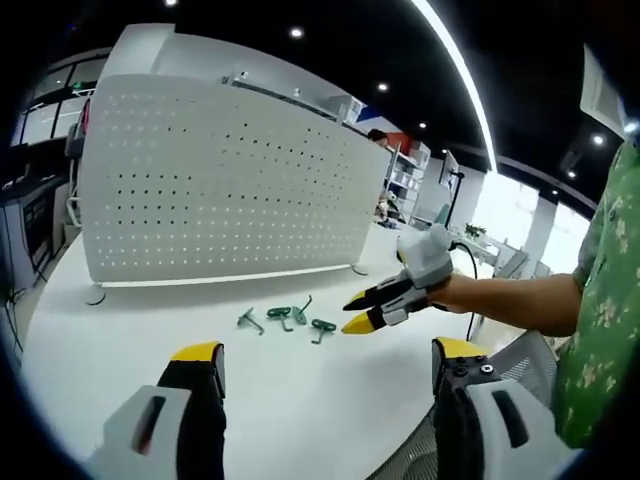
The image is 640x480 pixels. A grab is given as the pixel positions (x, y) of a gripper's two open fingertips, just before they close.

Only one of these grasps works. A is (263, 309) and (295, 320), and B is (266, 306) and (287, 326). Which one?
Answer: B

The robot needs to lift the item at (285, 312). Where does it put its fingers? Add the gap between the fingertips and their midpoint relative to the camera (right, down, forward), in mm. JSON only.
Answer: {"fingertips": [[272, 324], [284, 305]], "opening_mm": 61, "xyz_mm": [-82, 123, 354]}

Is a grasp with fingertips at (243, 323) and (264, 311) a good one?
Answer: No

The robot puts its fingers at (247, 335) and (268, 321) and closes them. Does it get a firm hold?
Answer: No

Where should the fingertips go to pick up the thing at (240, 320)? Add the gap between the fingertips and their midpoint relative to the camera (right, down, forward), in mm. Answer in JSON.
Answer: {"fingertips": [[234, 325], [256, 313]], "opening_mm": 52, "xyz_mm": [-131, 123, 318]}

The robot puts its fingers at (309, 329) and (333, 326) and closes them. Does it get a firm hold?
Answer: No

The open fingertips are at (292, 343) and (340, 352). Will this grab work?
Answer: No

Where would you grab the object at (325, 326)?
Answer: [[301, 323], [343, 332]]

